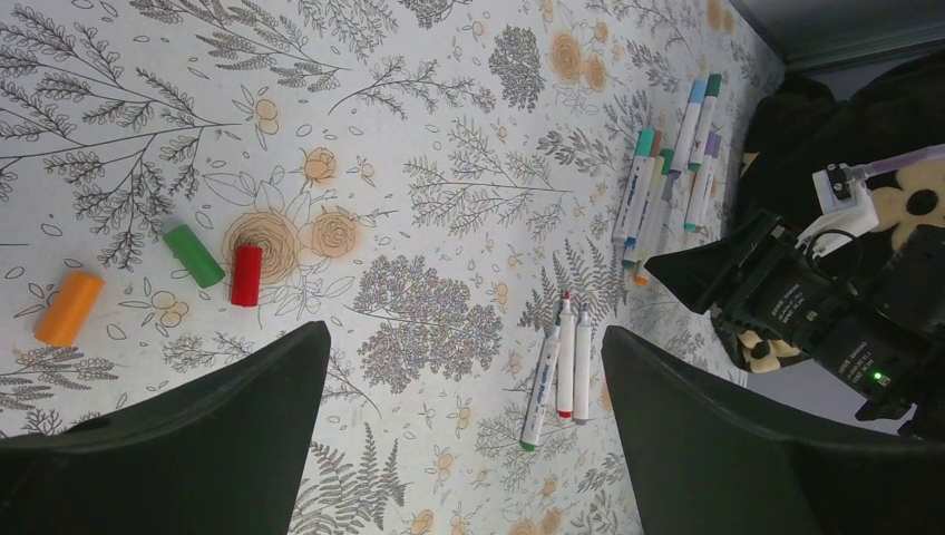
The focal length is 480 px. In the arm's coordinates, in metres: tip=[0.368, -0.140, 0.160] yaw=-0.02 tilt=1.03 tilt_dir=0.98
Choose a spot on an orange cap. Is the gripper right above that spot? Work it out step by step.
Orange cap: at (70, 309)
Where the gripper would land: (286, 292)
Error right in the picture ≈ -0.091 m
Error up in the picture ≈ 0.000 m
Picture right, in the arm's axes = (cos(yaw), sin(yaw)) = (cos(-0.02), sin(-0.02)) = (1.000, -0.020)
Picture up, in the arm's axes = (-sin(yaw), cos(yaw)) = (0.020, 1.000)
Move = error right × picture right + error up × picture up = -0.091 × (1.000, -0.020) + 0.000 × (0.020, 1.000) = (-0.091, 0.002) m
New position = tip + move = (0.368, -0.140) + (-0.091, 0.002) = (0.277, -0.138) m
Length of the move = √((-0.091)² + 0.002²) = 0.091 m
Lined up (within 0.02 m)? 0.091 ≥ 0.02, so no
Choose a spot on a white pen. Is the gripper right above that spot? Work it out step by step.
White pen: at (549, 350)
Where the gripper would land: (286, 292)
Error right in the picture ≈ 0.214 m
Error up in the picture ≈ -0.063 m
Picture right, in the arm's axes = (cos(yaw), sin(yaw)) = (cos(-0.02), sin(-0.02)) = (1.000, -0.020)
Picture up, in the arm's axes = (-sin(yaw), cos(yaw)) = (0.020, 1.000)
Move = error right × picture right + error up × picture up = 0.214 × (1.000, -0.020) + (-0.063) × (0.020, 1.000) = (0.213, -0.067) m
New position = tip + move = (0.368, -0.140) + (0.213, -0.067) = (0.581, -0.207) m
Length of the move = √(0.213² + (-0.067)²) = 0.223 m
Lined up (within 0.02 m)? 0.223 ≥ 0.02, so no
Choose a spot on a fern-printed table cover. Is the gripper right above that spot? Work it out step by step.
Fern-printed table cover: at (388, 138)
Where the gripper would land: (286, 292)
Error right in the picture ≈ 0.063 m
Error up in the picture ≈ 0.091 m
Picture right, in the arm's axes = (cos(yaw), sin(yaw)) = (cos(-0.02), sin(-0.02)) = (1.000, -0.020)
Picture up, in the arm's axes = (-sin(yaw), cos(yaw)) = (0.020, 1.000)
Move = error right × picture right + error up × picture up = 0.063 × (1.000, -0.020) + 0.091 × (0.020, 1.000) = (0.065, 0.090) m
New position = tip + move = (0.368, -0.140) + (0.065, 0.090) = (0.433, -0.050) m
Length of the move = √(0.065² + 0.090²) = 0.111 m
Lined up (within 0.02 m)? 0.111 ≥ 0.02, so no
